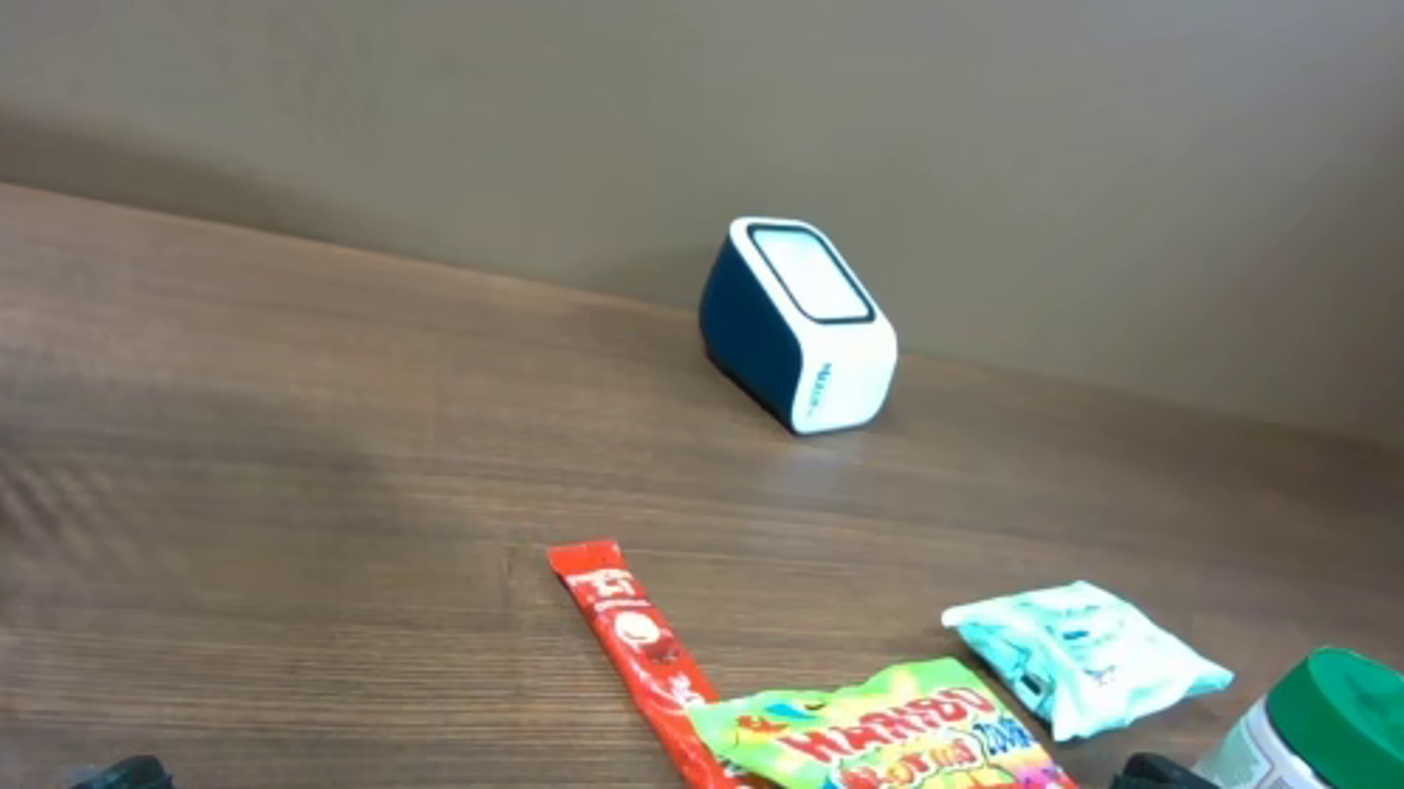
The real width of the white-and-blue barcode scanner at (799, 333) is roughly 0.136 m.
